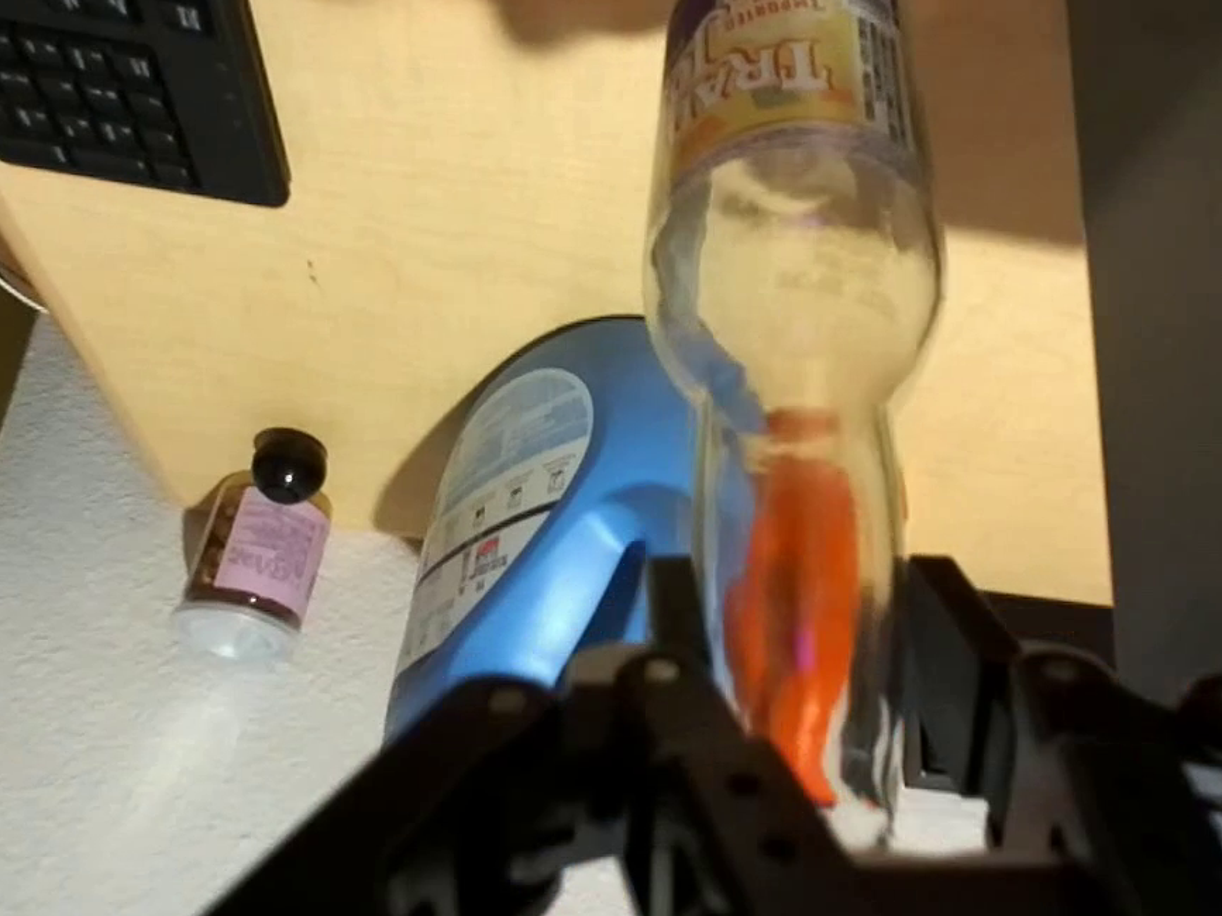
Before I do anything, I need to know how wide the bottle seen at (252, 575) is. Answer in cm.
7.9
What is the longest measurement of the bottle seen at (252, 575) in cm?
16.7
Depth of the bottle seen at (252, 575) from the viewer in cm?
69.6
